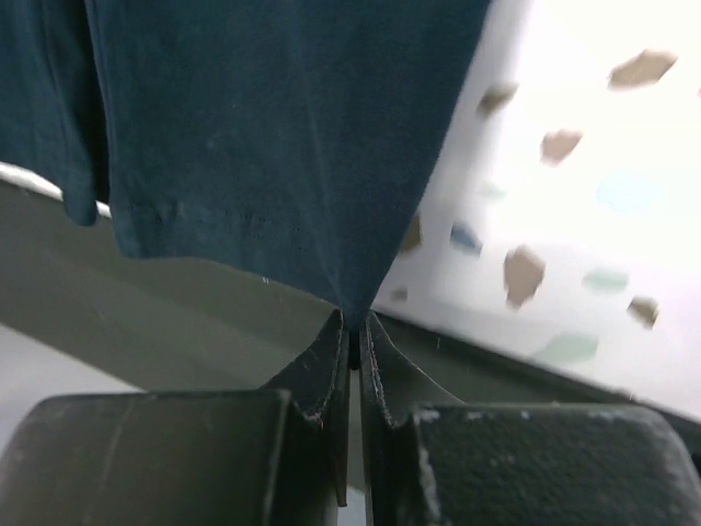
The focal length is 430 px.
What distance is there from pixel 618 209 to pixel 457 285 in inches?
2.04

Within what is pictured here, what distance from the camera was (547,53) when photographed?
0.337ft

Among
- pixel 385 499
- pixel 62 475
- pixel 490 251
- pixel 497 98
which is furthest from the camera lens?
pixel 490 251

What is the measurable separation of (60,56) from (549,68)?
0.525 feet

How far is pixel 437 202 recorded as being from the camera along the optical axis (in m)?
0.13

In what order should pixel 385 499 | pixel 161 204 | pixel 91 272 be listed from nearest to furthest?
pixel 385 499, pixel 161 204, pixel 91 272

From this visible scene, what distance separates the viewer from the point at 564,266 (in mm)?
128

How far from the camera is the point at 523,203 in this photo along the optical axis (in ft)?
0.40

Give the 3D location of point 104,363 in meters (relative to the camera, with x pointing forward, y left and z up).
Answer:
(0.252, 0.151, -0.055)

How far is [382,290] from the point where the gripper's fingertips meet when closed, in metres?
0.02

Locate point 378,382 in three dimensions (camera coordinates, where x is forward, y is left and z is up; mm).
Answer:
(84, -4, -22)

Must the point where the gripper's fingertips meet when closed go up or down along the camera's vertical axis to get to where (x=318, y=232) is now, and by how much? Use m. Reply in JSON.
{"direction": "up", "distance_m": 0.030}

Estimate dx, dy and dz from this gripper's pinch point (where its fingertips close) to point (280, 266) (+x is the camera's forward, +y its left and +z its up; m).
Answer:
(0.010, 0.028, 0.019)

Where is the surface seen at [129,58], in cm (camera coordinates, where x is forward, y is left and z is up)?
(13.7, 7.4, 6.8)

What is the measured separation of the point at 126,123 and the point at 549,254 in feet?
0.48

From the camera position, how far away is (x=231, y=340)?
19.8 centimetres

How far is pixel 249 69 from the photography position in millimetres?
126

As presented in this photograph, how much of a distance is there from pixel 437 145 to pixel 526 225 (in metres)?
0.04

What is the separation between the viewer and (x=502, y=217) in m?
0.13

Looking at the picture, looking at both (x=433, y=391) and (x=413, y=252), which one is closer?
(x=433, y=391)

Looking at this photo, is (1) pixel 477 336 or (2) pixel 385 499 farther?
(1) pixel 477 336

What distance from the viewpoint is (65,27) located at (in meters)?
0.14

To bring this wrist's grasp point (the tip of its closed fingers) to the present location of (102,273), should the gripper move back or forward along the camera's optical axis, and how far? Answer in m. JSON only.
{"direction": "forward", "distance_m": 0.060}

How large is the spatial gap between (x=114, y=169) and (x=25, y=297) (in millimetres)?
143

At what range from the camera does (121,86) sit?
0.469ft

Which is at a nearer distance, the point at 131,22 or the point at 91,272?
the point at 131,22

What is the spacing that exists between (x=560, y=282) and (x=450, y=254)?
34mm
